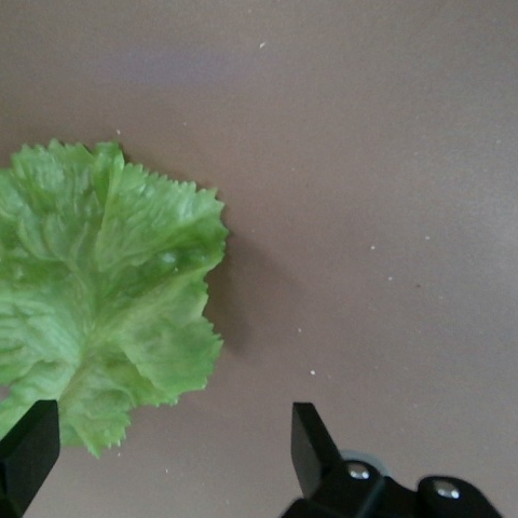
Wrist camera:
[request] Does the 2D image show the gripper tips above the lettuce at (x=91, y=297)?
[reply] no
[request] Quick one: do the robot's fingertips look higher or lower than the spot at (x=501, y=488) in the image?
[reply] higher
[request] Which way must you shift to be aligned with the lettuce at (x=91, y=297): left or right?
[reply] left
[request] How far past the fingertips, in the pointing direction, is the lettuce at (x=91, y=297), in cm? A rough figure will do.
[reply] 2 centimeters
